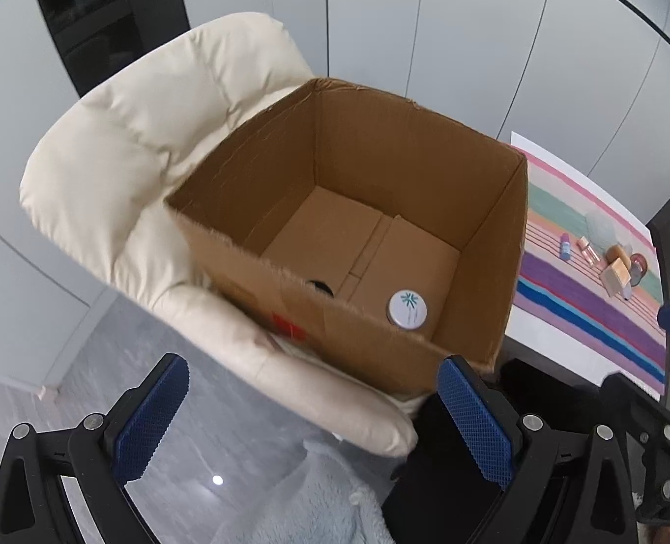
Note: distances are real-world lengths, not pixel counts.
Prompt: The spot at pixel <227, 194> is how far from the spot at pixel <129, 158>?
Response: A string stretched from the spot at pixel <129, 158> to the spot at pixel <227, 194> would measure 139 mm.

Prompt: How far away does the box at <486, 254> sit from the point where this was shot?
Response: The box at <486, 254> lies at roughly 324 mm from the camera.

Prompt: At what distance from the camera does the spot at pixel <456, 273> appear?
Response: The spot at pixel <456, 273> sits 442 mm from the camera.

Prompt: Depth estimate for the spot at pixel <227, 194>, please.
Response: The spot at pixel <227, 194> sits 321 mm from the camera.

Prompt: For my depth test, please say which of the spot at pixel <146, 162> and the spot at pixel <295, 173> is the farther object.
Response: Comparing the spot at pixel <295, 173> and the spot at pixel <146, 162>, the more distant object is the spot at pixel <295, 173>.

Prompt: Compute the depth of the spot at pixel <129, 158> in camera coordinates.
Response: Looking through the camera, the spot at pixel <129, 158> is about 286 mm away.

